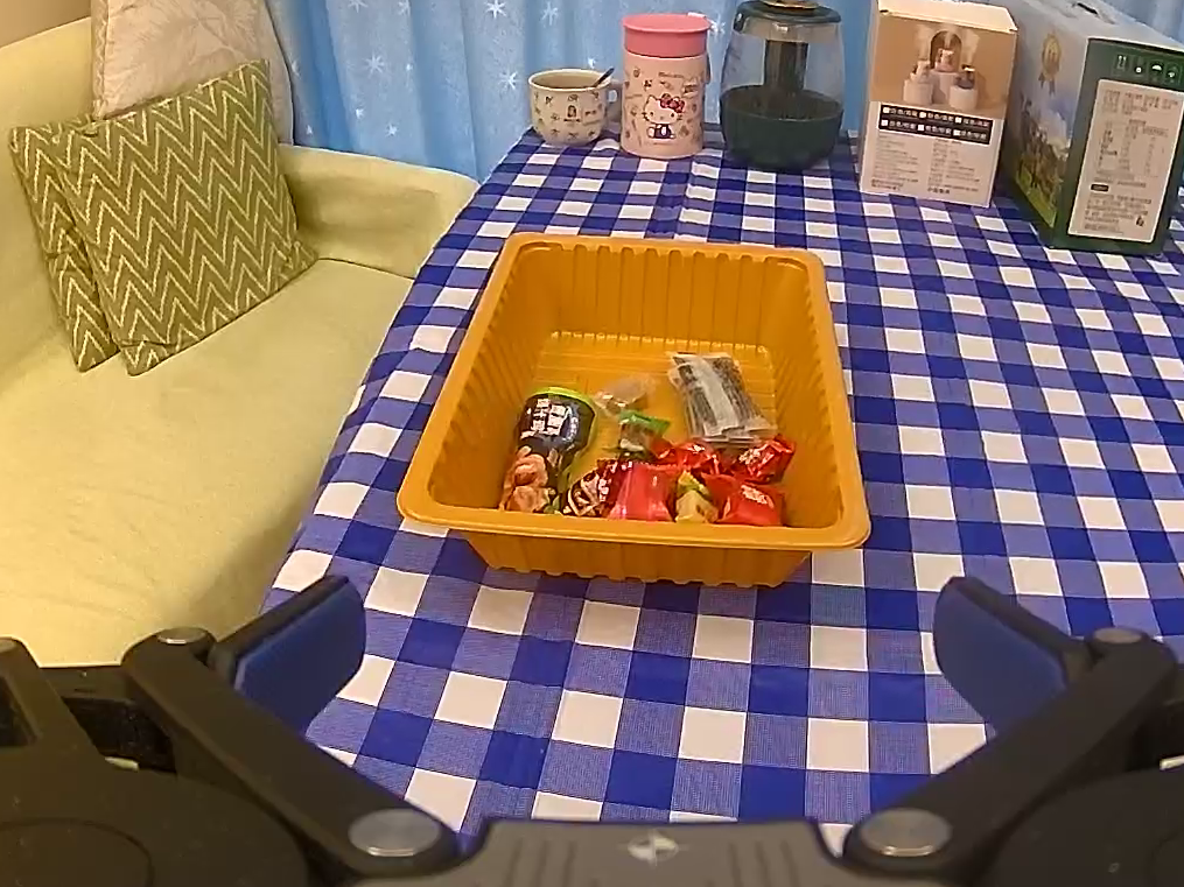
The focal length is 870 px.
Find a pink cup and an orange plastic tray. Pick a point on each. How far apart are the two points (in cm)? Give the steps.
Pink cup: at (664, 85), depth ≈ 85.3 cm
Orange plastic tray: at (664, 277), depth ≈ 59.8 cm
Offset in the image plane ≈ 22.6 cm
Depth offset = 85.3 − 59.8 = 25.5 cm
Total distance = √(offset in the image plane² + depth offset²) = √(22.6² + 25.5²) = 34.1 cm
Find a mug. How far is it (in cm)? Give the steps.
Position in the image: (573, 108)
Opposite edges: (529, 105), (607, 109)
Span in pixels = √((607 − 529)² + (109 − 105)²) = 78 px
Real span ≈ 8.3 cm
Distance = focal length × real span / span in pixels = 870 × 8.3 / 78 = 92.6 cm
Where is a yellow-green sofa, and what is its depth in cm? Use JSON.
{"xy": [92, 452], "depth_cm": 98.3}
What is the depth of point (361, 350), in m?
1.192
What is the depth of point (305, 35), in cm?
136.3
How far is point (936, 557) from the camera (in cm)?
45.6
